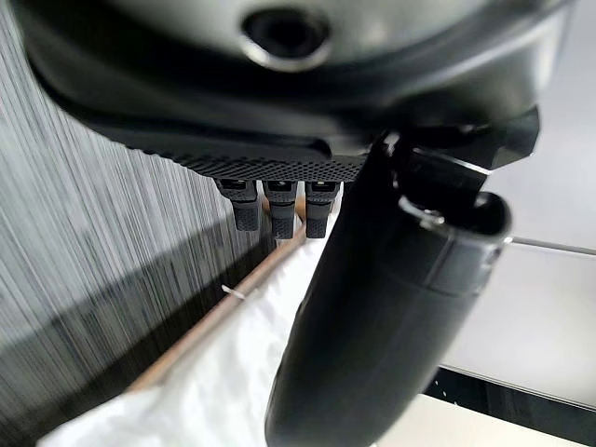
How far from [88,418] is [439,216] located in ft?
1.802

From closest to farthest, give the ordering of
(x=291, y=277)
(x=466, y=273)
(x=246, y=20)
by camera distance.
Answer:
(x=246, y=20) → (x=466, y=273) → (x=291, y=277)

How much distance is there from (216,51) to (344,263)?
5.1 cm

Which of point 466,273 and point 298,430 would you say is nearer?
point 466,273

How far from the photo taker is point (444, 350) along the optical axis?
78 millimetres

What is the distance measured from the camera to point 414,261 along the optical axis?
6.2 centimetres

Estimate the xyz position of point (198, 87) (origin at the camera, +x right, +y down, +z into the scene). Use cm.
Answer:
(-2.0, -2.6, 5.0)

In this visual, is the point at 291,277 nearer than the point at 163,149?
No

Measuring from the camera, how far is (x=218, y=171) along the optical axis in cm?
10.5

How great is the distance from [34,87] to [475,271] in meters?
0.718

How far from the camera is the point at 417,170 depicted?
6.4 centimetres

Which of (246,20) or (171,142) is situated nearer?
(246,20)

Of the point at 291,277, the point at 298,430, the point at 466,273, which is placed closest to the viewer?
the point at 466,273

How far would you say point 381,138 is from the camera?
0.064m

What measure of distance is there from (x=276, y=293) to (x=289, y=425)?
1.831ft

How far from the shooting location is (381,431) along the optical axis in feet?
0.306

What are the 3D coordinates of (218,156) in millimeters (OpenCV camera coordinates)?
(-28, -23, 84)

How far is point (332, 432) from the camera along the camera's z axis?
92 millimetres

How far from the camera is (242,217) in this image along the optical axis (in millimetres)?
187

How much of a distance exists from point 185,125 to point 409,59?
0.045 meters

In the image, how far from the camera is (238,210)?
0.182 meters

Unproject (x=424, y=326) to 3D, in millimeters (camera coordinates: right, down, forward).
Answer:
(28, 23, 70)

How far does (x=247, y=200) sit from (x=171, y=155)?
8.8 cm
